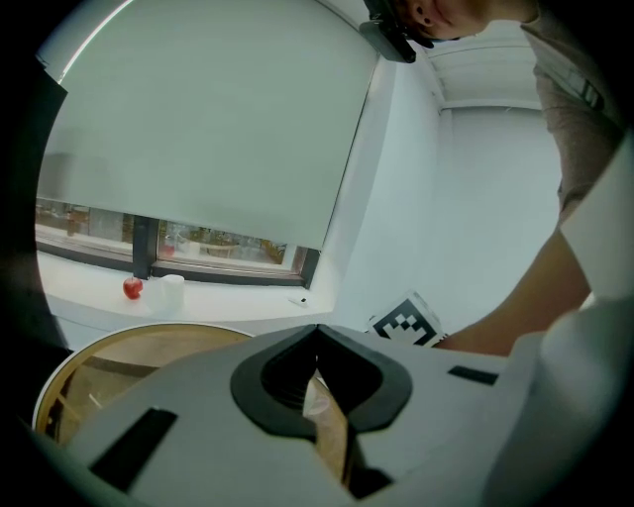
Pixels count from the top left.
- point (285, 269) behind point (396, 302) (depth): 936 mm
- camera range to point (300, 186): 711 mm
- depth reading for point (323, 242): 898 mm
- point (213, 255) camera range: 861 mm
